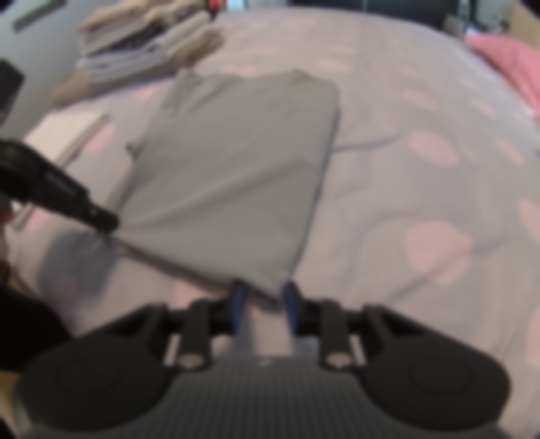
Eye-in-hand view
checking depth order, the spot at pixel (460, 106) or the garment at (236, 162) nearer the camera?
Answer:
garment at (236, 162)
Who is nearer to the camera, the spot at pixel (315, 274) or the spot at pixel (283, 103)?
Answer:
spot at pixel (315, 274)
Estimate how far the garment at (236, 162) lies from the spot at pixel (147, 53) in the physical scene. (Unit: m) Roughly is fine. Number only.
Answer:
0.38
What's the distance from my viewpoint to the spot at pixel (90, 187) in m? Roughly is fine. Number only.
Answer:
0.26
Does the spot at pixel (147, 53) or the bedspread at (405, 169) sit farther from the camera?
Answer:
spot at pixel (147, 53)
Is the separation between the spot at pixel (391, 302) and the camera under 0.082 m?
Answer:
no
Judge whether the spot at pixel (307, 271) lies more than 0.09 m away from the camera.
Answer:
yes
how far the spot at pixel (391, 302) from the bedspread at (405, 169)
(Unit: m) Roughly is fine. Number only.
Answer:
0.14
